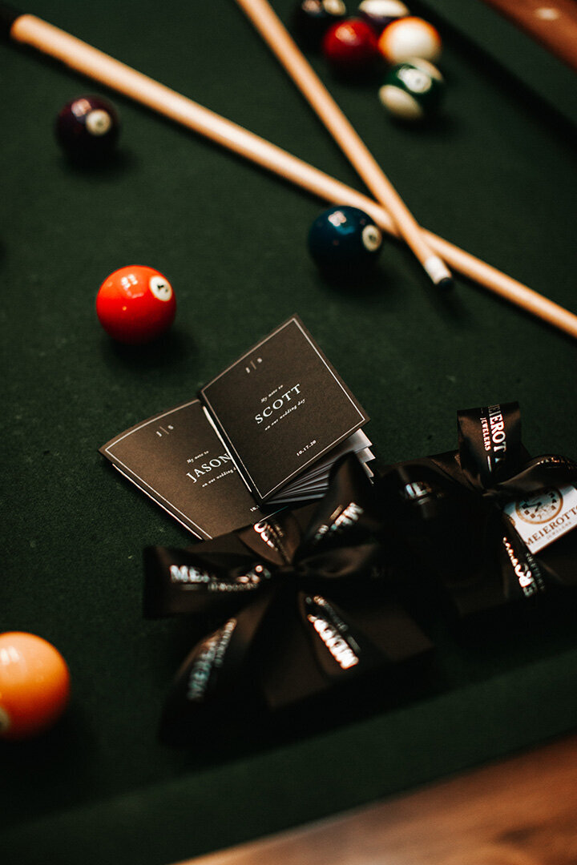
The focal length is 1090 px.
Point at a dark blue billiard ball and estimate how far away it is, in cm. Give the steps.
Pixel: (344, 241)
Edge pixels: (308, 239), (381, 243)
Size in pixels = √((381 − 308)² + (243 − 239)²) = 73 px
Real size ≈ 5.7 cm
Depth = focal length × real size / size in pixels = 1090 × 5.7 / 73 = 85.1 cm
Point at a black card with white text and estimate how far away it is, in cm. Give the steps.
Pixel: (284, 414)
Edge pixels: (269, 335), (302, 497)
Size in pixels = √((302 − 269)² + (497 − 335)²) = 165 px
Real size ≈ 10.8 cm
Depth = focal length × real size / size in pixels = 1090 × 10.8 / 165 = 71.3 cm
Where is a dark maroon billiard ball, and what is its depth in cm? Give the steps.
Pixel: (87, 128)
Edge pixels: (82, 161), (94, 96)
Size in pixels = √((94 − 82)² + (161 − 96)²) = 66 px
Real size ≈ 5.7 cm
Depth = focal length × real size / size in pixels = 1090 × 5.7 / 66 = 94.1 cm
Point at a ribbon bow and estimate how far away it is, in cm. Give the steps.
Pixel: (280, 606)
Edge pixels: (165, 705), (376, 544)
Size in pixels = √((376 − 165)² + (705 − 544)²) = 265 px
Real size ≈ 14.8 cm
Depth = focal length × real size / size in pixels = 1090 × 14.8 / 265 = 60.9 cm
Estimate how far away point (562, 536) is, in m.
0.645
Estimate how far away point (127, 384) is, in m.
0.798
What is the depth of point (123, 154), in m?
0.994
